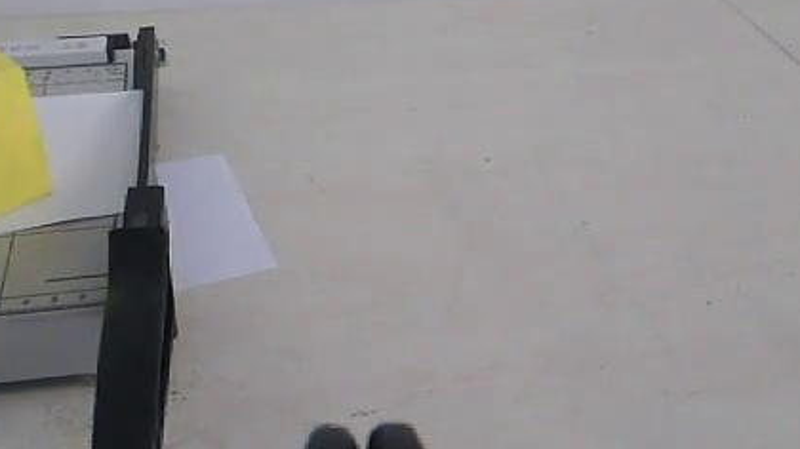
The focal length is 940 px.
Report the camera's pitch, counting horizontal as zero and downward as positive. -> 36 degrees
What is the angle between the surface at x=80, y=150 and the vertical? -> 89 degrees
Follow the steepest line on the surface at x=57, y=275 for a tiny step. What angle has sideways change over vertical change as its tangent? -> 89 degrees
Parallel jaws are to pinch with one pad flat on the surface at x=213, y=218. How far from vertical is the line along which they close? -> 0 degrees
